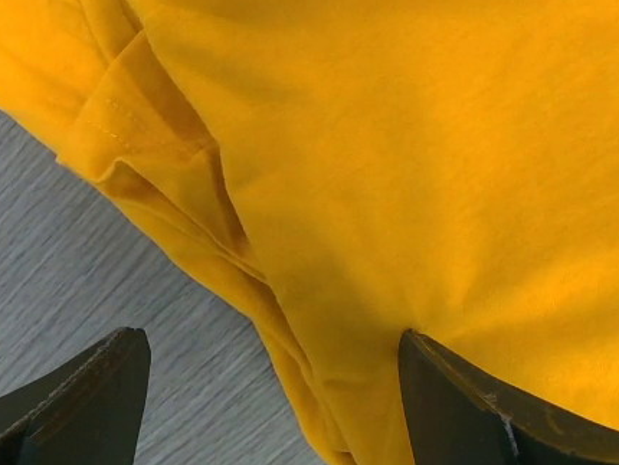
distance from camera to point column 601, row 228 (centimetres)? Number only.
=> 14.6
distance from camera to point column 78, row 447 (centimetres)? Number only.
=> 9.4
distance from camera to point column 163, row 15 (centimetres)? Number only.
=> 14.0
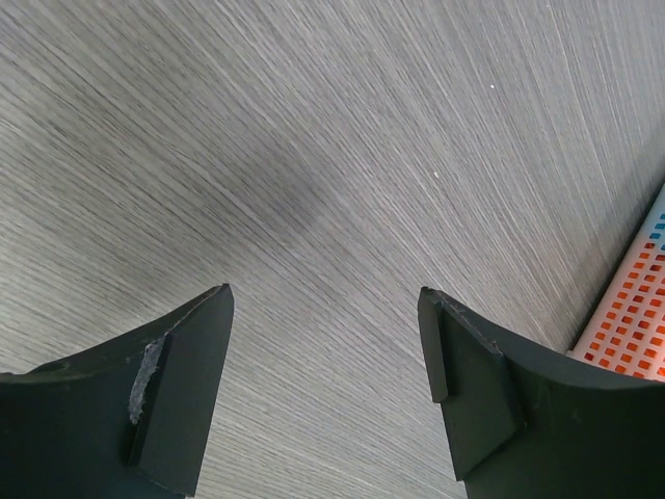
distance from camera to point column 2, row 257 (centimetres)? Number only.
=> 13.7
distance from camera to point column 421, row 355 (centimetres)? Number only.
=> 26.6
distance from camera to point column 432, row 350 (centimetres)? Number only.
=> 13.8
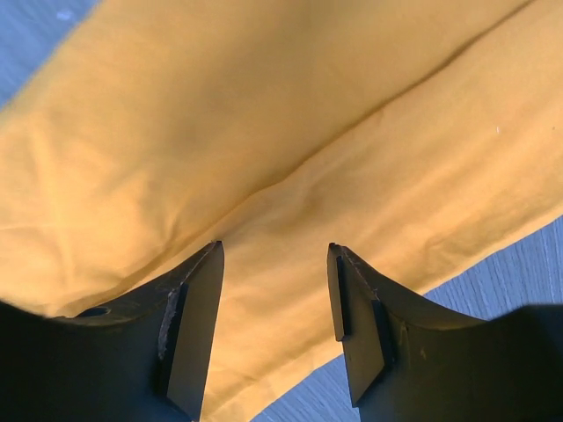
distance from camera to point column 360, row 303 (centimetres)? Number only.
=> 9.8
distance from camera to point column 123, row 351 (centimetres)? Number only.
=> 5.7
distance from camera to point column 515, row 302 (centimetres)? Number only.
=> 23.3
